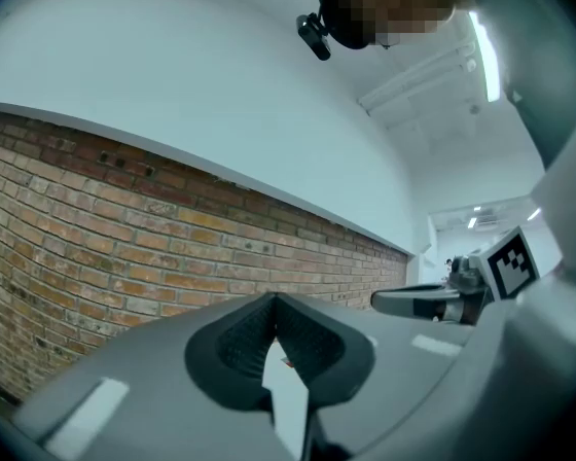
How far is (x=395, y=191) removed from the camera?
150.3 centimetres

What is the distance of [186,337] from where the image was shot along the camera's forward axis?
50 millimetres

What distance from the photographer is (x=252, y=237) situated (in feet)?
2.057

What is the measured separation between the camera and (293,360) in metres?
0.088

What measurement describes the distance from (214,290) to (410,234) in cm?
238.9

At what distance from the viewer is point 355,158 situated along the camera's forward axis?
3.125ft

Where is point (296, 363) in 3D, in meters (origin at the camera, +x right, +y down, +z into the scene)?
(0.007, 0.088, 0.085)

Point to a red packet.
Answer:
[288,366]

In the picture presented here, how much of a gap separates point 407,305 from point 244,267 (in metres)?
0.559

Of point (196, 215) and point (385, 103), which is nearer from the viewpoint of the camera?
point (196, 215)

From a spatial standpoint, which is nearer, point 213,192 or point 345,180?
point 213,192

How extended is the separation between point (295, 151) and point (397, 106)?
6.789ft

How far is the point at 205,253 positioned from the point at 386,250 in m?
1.692

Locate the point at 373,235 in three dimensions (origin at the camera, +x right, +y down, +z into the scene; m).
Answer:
(0.637, 0.039, 1.077)

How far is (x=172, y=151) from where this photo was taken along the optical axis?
358mm

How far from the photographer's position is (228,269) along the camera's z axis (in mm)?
559

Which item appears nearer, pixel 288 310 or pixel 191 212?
pixel 288 310

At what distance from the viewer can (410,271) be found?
82.53 inches
